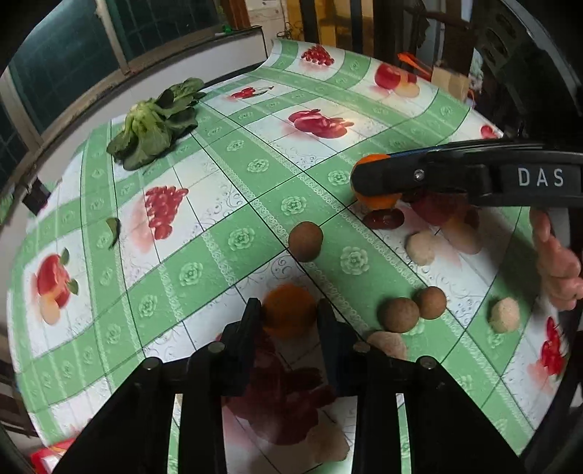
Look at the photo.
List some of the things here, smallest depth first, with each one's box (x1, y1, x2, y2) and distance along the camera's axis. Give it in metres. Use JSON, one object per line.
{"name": "beige round nut", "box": [367, 331, 407, 360], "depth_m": 0.104}
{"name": "round brown fruit", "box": [416, 286, 447, 320], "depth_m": 0.108}
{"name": "round brown fruit", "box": [379, 298, 420, 333], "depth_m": 0.109}
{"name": "beige round nut", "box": [406, 230, 435, 266], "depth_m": 0.135}
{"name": "round brown fruit", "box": [288, 221, 324, 262], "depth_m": 0.139}
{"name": "round brown fruit", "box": [154, 224, 172, 240], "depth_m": 0.186}
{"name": "single green leaf", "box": [106, 217, 121, 249], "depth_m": 0.205}
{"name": "green leafy vegetable", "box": [107, 78, 205, 171], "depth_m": 0.243}
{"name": "single green leaf", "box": [123, 144, 155, 171], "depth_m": 0.252}
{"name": "single green leaf", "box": [155, 89, 175, 109], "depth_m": 0.281}
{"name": "single green leaf", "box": [165, 107, 198, 130], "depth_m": 0.289}

